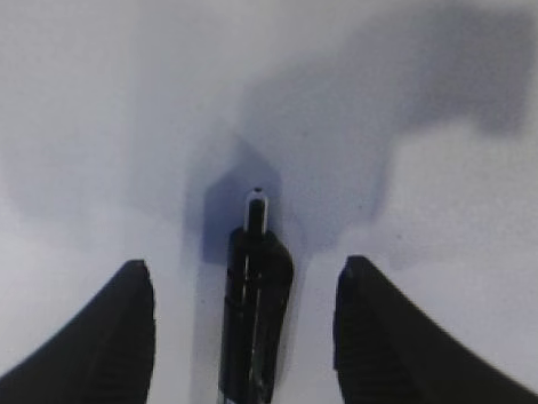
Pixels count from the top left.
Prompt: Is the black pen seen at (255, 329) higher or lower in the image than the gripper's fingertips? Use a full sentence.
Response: In the image, the black pen seen at (255, 329) appears lower than the gripper's fingertips.

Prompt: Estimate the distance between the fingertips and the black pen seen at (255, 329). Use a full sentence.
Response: From the end effector fingertips to the black pen seen at (255, 329) it is 1.9 centimetres.

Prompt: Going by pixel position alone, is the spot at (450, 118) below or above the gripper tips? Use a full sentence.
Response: In the shot, the spot at (450, 118) is above the gripper tips.

